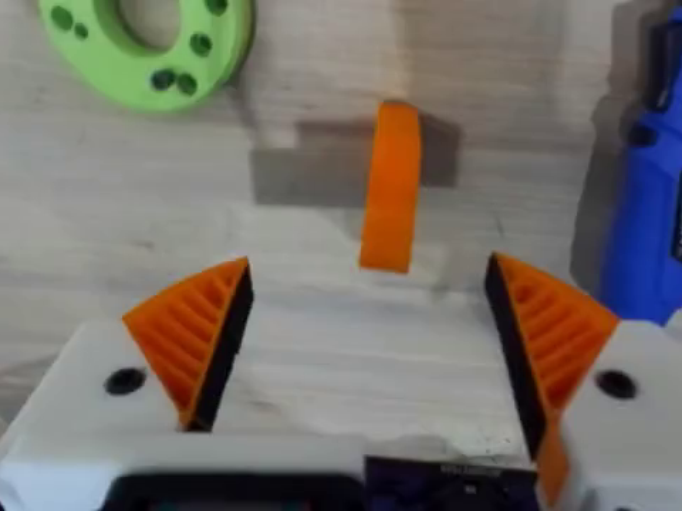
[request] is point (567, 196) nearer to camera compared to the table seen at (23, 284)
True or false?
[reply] True.
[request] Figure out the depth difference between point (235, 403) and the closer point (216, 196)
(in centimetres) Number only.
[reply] 8.6
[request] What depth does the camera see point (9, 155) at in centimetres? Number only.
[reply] 28.5
